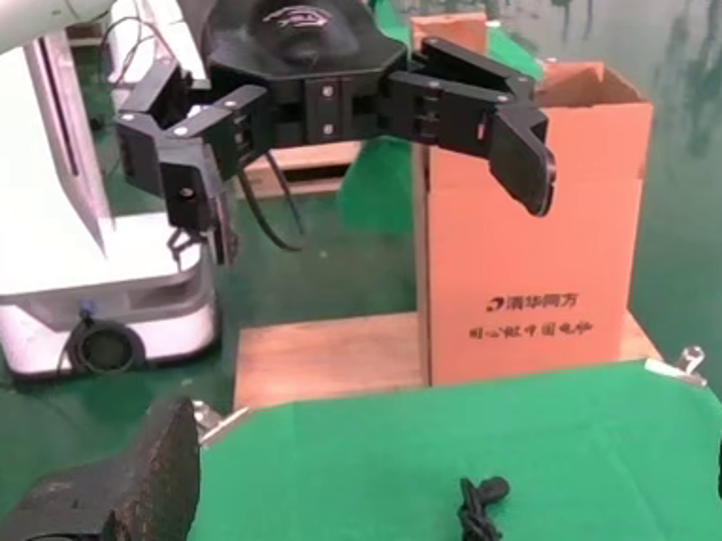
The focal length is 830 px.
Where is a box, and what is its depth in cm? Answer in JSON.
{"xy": [521, 274], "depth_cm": 155.6}
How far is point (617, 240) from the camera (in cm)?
154.6
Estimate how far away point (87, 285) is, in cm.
195.7
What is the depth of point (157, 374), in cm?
213.1
